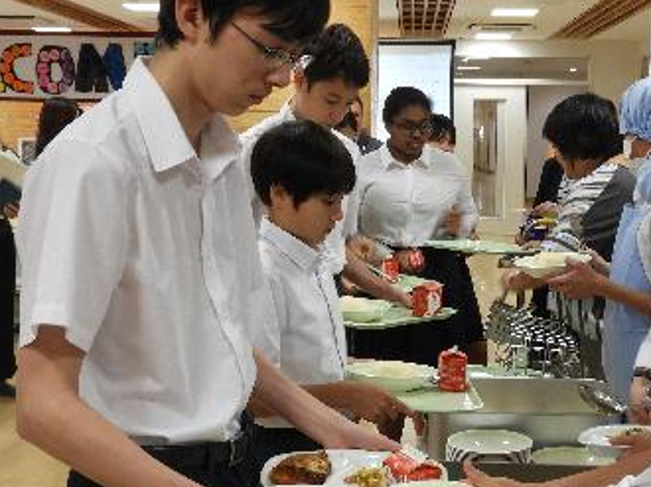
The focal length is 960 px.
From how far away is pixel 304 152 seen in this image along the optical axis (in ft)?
6.90

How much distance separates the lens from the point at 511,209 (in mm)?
15507

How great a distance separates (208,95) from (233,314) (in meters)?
0.28

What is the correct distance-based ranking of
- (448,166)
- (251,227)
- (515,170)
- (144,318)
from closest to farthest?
(144,318)
(251,227)
(448,166)
(515,170)

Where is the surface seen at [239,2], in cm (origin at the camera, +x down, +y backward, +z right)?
(-27, -111, -10)

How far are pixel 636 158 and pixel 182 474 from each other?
3.07 meters

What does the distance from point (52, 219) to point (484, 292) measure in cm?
807

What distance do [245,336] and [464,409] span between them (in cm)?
83

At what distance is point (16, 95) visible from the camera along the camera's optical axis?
13119 millimetres

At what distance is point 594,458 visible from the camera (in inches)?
68.3

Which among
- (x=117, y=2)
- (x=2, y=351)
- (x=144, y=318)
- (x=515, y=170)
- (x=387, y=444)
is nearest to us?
(x=144, y=318)

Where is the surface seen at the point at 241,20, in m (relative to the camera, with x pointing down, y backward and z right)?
(-0.25, -1.12, -0.09)

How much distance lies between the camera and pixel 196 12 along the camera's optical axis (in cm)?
114

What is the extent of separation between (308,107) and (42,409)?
1786 millimetres

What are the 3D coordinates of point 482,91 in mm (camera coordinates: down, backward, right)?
(-2507, -15797, 2597)

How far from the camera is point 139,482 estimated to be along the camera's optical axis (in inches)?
41.0

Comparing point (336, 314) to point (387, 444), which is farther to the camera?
point (336, 314)

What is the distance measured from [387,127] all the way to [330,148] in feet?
6.49

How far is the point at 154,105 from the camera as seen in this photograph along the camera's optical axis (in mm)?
1150

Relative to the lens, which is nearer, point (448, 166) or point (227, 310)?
point (227, 310)

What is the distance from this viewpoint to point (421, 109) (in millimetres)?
3971

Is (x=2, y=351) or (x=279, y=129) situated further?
(x=2, y=351)

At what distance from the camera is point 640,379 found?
2217 mm
